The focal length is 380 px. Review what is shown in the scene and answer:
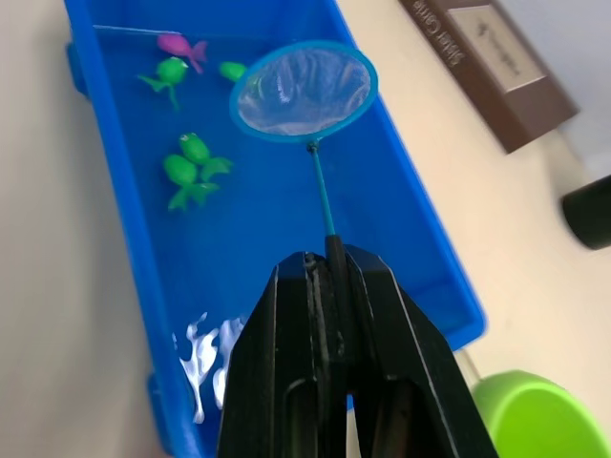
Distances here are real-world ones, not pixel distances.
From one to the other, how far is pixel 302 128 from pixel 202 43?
14.8 centimetres

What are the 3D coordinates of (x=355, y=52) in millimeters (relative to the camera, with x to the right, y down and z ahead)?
(25, -86, 185)

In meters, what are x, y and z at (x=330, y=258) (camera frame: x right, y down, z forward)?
(0.006, 0.007, 0.084)

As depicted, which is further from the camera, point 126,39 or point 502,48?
point 502,48

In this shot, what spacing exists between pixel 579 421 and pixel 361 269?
8.72 inches

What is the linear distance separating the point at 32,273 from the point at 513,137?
480 millimetres

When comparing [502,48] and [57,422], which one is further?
[502,48]

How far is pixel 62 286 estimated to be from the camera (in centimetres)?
19.0

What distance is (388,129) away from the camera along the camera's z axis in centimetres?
24.6

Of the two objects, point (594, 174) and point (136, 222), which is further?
point (594, 174)

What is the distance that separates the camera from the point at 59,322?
183 mm

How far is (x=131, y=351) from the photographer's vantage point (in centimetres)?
18.8

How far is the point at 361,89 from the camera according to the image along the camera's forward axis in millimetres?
181

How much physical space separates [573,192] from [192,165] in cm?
45.8

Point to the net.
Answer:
[303,90]

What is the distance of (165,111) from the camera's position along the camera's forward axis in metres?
0.244

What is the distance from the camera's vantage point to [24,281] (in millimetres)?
185

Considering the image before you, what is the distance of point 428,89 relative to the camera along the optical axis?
1.423 ft
